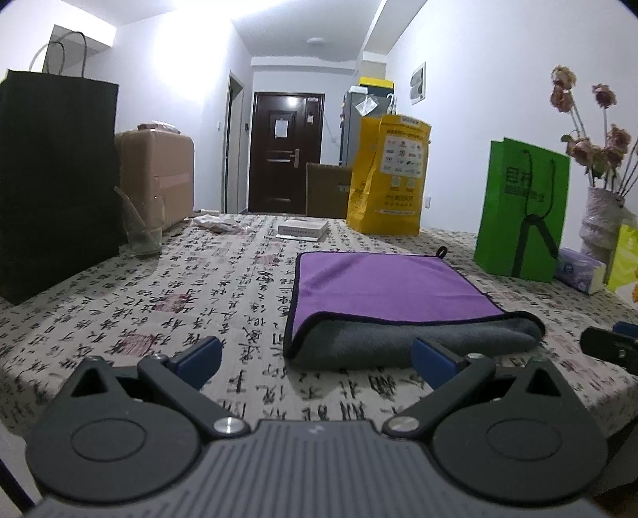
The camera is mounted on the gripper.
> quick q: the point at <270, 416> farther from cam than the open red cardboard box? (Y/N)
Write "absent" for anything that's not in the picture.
absent
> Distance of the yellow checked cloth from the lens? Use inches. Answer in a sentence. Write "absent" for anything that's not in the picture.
absent
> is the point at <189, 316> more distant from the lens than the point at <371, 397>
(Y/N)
Y
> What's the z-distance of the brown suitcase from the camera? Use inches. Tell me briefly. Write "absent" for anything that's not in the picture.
Around 21.2 inches.
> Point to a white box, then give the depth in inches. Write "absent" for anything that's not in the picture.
<303, 229>, 26.0 inches
